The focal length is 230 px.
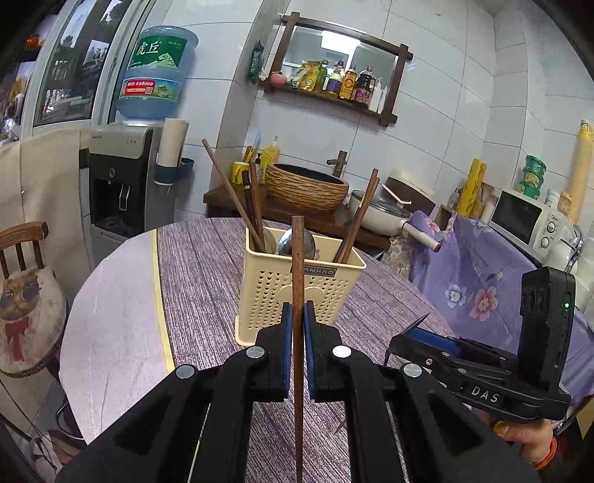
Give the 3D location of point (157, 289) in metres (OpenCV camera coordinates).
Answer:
(-0.235, 0.066, 0.327)

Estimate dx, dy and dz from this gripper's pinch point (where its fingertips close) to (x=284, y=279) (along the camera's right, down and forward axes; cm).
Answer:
(-1.4, -0.3, 11.6)

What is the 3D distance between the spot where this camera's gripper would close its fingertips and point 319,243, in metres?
0.188

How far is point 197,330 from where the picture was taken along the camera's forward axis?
29.0 centimetres

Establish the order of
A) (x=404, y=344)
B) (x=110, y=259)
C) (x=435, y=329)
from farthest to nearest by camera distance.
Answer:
(x=435, y=329), (x=110, y=259), (x=404, y=344)

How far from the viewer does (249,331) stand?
0.285 metres

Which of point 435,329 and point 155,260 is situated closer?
point 155,260

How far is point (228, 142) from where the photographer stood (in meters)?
0.923

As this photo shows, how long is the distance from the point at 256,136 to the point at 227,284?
39.62 inches

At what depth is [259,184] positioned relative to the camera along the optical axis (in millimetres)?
1128

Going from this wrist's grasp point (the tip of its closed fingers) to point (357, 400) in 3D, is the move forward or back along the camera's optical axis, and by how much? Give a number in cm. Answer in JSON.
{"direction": "back", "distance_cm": 7.6}

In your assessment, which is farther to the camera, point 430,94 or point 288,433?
point 430,94

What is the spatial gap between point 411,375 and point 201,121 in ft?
3.269

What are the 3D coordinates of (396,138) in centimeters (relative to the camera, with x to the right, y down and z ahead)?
(56.8, -64.1, 111.3)

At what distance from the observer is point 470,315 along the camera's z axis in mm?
760

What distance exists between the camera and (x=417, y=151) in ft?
3.717

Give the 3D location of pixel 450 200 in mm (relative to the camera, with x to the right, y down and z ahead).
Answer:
(999, -323, 1218)

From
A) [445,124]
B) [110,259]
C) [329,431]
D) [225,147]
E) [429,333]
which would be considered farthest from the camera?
[445,124]

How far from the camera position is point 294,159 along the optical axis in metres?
1.196

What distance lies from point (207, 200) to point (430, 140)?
1.280 m

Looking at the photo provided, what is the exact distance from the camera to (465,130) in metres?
1.021

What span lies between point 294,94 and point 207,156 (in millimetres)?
614

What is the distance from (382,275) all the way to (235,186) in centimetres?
77.9

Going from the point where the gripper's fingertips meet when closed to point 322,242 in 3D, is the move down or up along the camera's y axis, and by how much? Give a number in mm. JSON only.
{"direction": "up", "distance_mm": 44}

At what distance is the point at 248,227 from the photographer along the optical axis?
0.264m

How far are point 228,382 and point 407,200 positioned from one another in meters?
1.134

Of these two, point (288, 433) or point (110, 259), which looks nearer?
point (288, 433)
